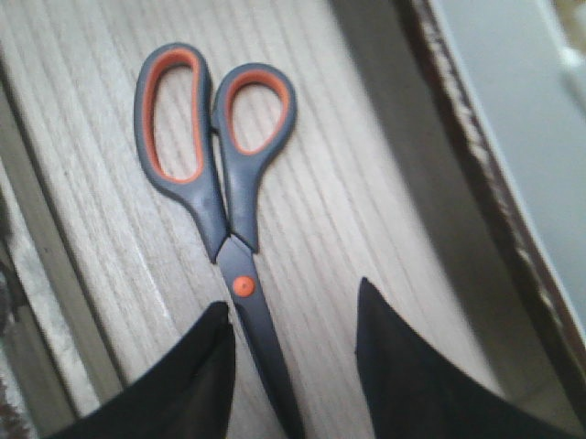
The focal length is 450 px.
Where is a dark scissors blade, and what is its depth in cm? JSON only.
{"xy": [234, 256], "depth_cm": 21.1}
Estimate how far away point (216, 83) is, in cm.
22.7
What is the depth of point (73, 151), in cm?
20.5
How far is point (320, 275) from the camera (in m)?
0.224
